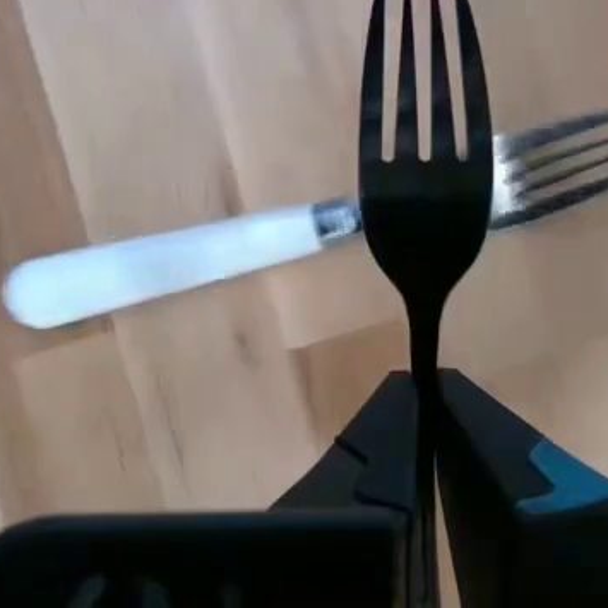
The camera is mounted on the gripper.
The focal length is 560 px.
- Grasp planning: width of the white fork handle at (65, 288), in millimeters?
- 17 millimeters
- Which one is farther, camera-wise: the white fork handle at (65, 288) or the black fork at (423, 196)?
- the white fork handle
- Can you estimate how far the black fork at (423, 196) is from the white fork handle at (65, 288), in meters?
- 0.103 meters
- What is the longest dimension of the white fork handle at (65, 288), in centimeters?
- 8.6 centimeters
